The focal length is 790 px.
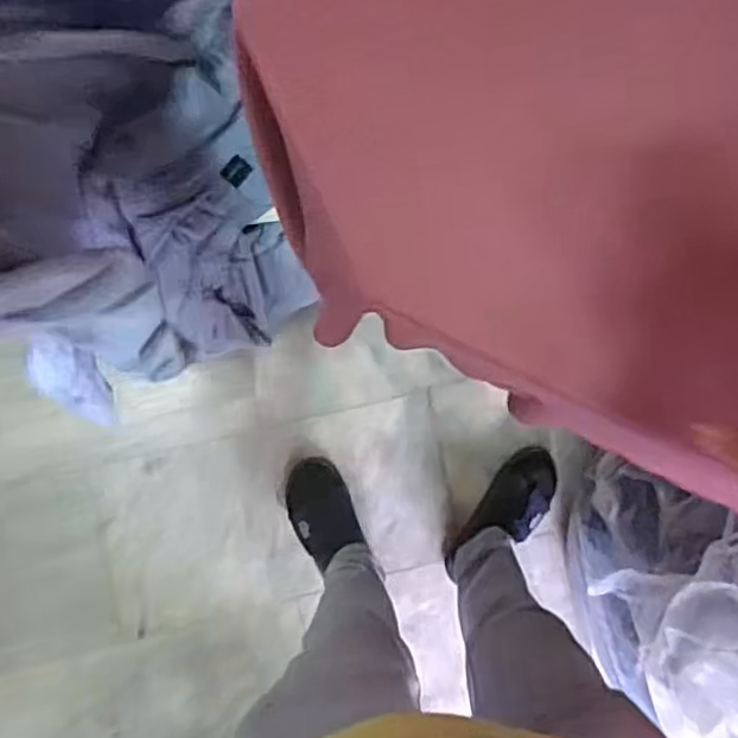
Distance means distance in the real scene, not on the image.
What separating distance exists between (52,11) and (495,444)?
103.7cm

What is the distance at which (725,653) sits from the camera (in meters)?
1.053

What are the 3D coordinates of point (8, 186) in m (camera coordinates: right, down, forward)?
(-0.280, -0.142, 0.616)

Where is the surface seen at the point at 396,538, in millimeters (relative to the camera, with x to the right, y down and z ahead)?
(49, 290, 1384)

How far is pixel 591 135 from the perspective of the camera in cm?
57.3

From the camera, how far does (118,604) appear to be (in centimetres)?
135.8

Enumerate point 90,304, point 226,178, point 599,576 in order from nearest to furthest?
point 90,304
point 226,178
point 599,576

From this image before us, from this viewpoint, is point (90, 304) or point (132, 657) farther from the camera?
point (132, 657)

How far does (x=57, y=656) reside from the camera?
136.0 cm

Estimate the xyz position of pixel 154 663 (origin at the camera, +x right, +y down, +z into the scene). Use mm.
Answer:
(-365, 502, 1398)

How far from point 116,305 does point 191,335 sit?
0.291m

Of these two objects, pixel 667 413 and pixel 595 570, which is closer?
pixel 667 413

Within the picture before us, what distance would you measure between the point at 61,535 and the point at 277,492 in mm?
363

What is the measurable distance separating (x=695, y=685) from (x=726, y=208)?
2.441 ft

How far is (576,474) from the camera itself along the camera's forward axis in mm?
1375

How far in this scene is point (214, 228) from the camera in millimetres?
770

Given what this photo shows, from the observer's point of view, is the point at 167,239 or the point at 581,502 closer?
the point at 167,239

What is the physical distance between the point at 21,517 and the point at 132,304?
0.947 m

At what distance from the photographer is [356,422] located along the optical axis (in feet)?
4.531

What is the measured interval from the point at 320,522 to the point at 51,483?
45.0 centimetres

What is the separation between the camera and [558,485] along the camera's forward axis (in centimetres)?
141.5

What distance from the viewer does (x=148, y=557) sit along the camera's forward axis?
1.361m

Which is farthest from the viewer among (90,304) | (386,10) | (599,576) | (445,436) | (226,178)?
(445,436)
